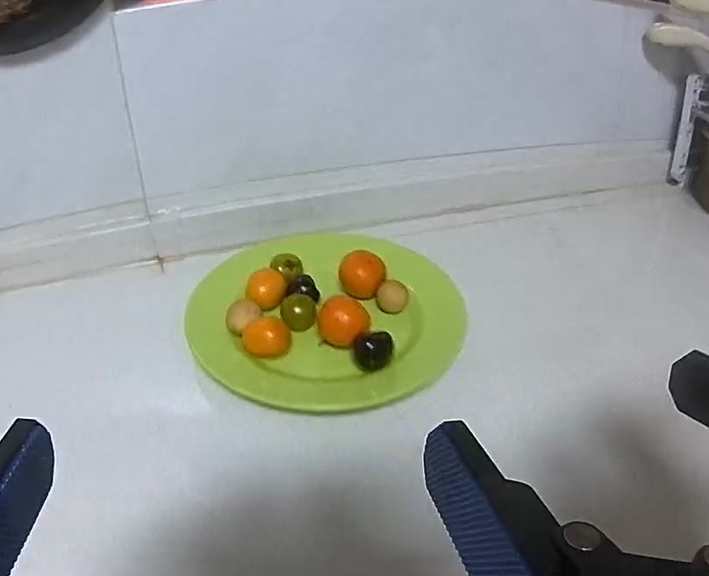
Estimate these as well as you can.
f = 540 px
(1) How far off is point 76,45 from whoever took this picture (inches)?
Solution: 15.1 inches
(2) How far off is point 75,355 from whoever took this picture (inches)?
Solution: 15.4 inches
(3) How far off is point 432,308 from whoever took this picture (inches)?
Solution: 17.0 inches
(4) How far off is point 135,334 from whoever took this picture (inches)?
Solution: 16.4 inches
